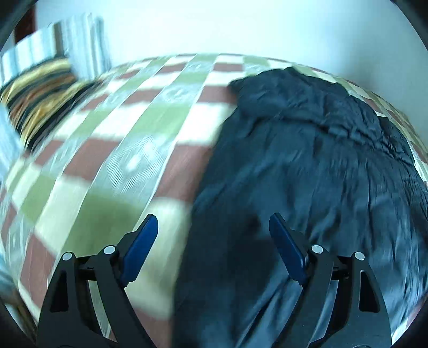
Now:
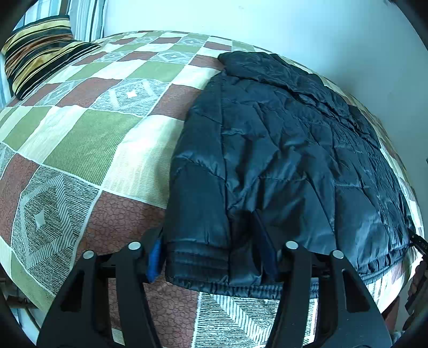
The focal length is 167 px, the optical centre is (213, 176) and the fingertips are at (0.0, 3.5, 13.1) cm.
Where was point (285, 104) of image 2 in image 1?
[314, 152]
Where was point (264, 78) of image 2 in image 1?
[285, 115]
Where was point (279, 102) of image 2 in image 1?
[307, 152]
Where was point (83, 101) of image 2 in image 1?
[87, 170]
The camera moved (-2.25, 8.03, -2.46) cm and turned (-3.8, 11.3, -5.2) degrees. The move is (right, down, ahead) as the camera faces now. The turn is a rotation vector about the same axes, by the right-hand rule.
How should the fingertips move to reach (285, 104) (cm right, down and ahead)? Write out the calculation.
Match in image 1: (314, 152)
Lens distortion: too large to triangulate
Depth by eye ≈ 22.8 cm
Right of the camera ≈ 11.4 cm
Down from the camera ≈ -11.3 cm
From the fingertips = (right, down, depth) − fingertips = (11.4, -11.3, 22.8) − (0.0, 3.5, 13.1) = (11.4, -14.8, 9.7) cm
If I closed now, would that point be between the fingertips? no
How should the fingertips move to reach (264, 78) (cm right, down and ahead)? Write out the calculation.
Match in image 1: (285, 115)
Lens distortion: too large to triangulate
Depth by eye ≈ 25.6 cm
Right of the camera ≈ 9.4 cm
Down from the camera ≈ -17.7 cm
From the fingertips = (right, down, depth) − fingertips = (9.4, -17.7, 25.6) − (0.0, 3.5, 13.1) = (9.4, -21.2, 12.5) cm
If I closed now, would that point be between the fingertips? no
